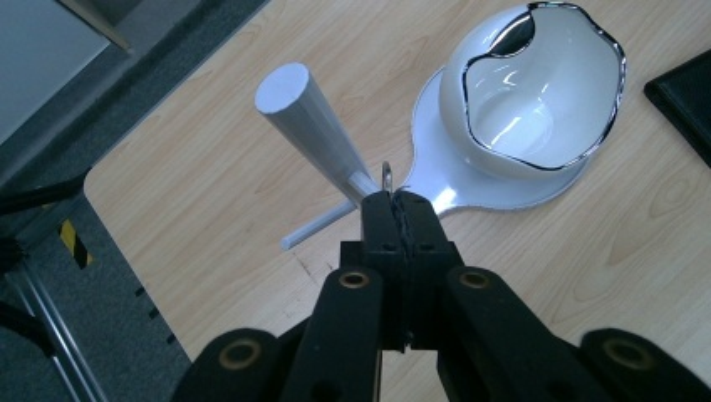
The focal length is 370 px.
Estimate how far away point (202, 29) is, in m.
1.238
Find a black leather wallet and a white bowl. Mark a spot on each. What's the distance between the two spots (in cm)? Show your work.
Black leather wallet: pixel (678, 91), depth ≈ 31.8 cm
White bowl: pixel (537, 66), depth ≈ 33.0 cm
Difference in the image plane ≈ 12.1 cm
Depth difference = 33.0 - 31.8 = 1.2 cm
Distance = √(difference in the image plane² + depth difference²) = √(12.1² + 1.2²) = 12.2 cm
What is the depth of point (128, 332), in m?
1.045
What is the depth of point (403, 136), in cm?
37.6
